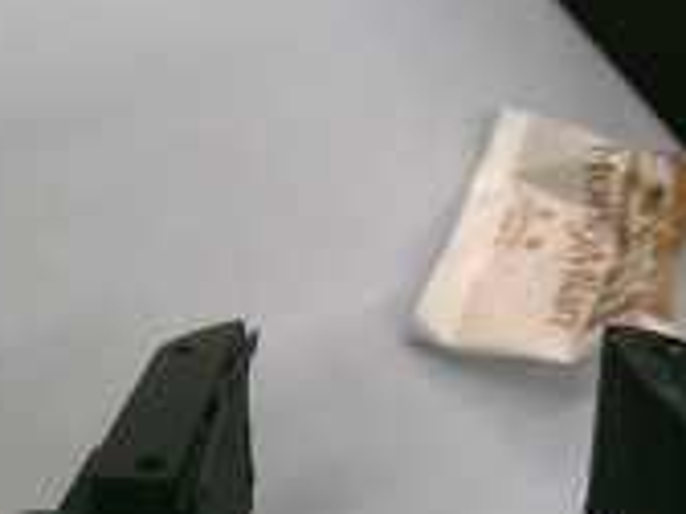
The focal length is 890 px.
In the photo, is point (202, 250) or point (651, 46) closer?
point (202, 250)

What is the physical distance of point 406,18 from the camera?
190mm

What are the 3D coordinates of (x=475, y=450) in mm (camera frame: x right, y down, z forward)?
(22, 33, 146)

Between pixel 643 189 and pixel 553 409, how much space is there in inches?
1.64

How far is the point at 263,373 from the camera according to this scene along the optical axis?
14.5 cm

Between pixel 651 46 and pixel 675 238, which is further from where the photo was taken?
pixel 651 46

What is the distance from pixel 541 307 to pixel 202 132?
69 millimetres

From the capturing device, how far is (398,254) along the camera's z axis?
0.162m

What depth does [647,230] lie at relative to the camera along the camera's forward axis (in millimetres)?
151

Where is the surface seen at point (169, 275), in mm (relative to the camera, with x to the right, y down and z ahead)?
(-29, 3, 151)

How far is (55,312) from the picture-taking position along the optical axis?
0.144 m

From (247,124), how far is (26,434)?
0.070m

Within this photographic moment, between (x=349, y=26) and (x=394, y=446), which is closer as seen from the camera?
(x=394, y=446)

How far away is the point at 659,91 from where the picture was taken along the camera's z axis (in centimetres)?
18.6

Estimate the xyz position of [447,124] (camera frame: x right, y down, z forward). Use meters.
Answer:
(0.020, -0.026, 0.178)

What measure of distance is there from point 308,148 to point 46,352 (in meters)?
0.061

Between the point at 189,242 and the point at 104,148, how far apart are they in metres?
0.024

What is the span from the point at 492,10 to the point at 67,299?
10.9 centimetres

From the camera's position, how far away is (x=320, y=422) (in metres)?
0.143

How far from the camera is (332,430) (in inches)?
5.63

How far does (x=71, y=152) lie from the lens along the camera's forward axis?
159mm
